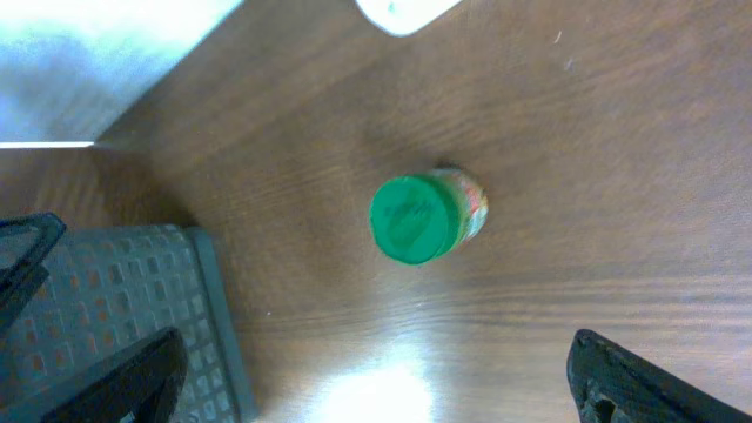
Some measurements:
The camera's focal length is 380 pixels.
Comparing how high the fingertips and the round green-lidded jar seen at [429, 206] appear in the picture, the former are lower.
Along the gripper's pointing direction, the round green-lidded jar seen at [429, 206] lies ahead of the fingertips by 17.0 cm.
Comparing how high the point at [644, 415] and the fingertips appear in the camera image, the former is lower.
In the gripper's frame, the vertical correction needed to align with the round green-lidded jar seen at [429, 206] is 3.6 cm down.
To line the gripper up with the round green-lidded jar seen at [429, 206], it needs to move 3.8 cm right.
